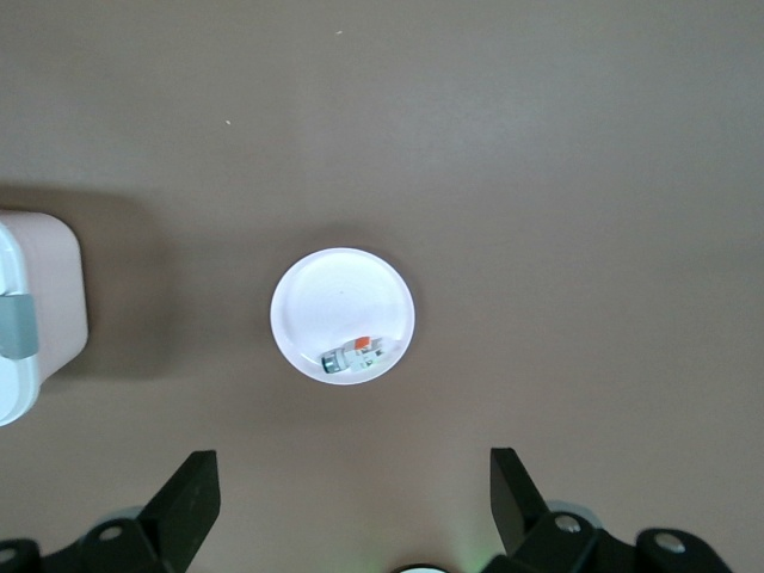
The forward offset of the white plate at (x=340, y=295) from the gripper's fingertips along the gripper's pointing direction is 44.0 cm.
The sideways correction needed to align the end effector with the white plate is 4.2 cm to the left.
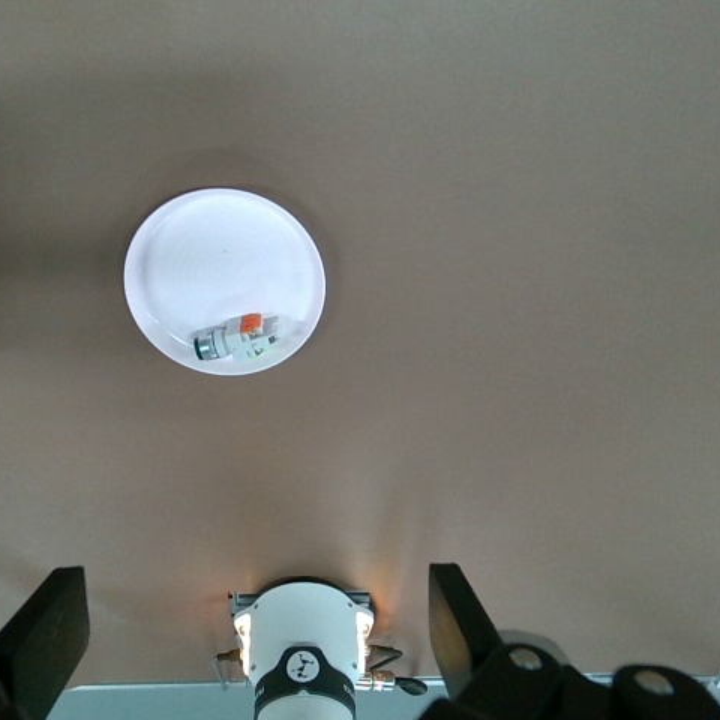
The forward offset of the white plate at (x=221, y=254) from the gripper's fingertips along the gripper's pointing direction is 38.3 cm.
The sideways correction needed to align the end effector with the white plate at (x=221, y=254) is 5.4 cm to the left.
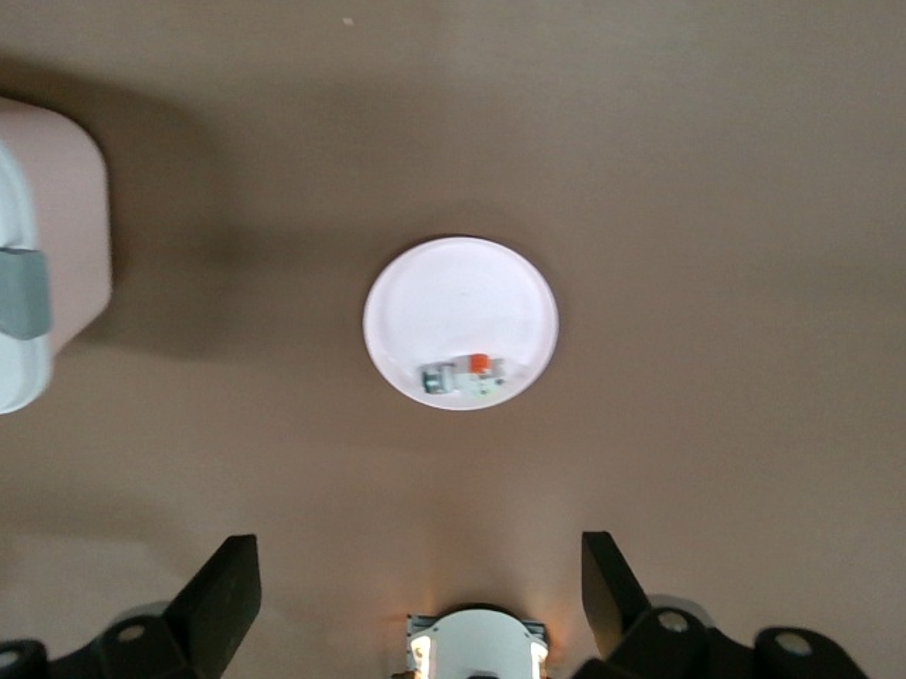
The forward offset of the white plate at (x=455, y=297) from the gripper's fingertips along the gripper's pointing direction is 37.4 cm.
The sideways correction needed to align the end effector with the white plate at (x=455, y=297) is 1.3 cm to the right.
